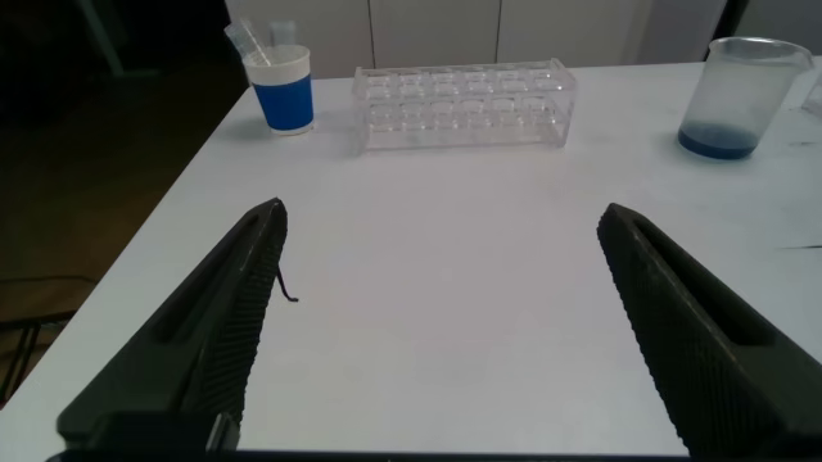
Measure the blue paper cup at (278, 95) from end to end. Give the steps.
Real size ~ 10.4 cm
Edges: (276, 47), (281, 134)
Size in the image = sqrt((281 - 276)**2 + (134 - 47)**2) = 87 px
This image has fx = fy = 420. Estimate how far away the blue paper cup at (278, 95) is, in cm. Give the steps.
Depth = focal length * real size / size in the image = 420 * 10.4 / 87 = 50.2 cm
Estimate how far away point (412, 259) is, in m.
0.35
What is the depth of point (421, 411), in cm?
25.2
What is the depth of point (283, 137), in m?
0.52
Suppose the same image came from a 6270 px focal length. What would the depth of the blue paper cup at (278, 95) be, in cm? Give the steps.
Depth = focal length * real size / size in the image = 6270 * 10.4 / 87 = 749.5 cm
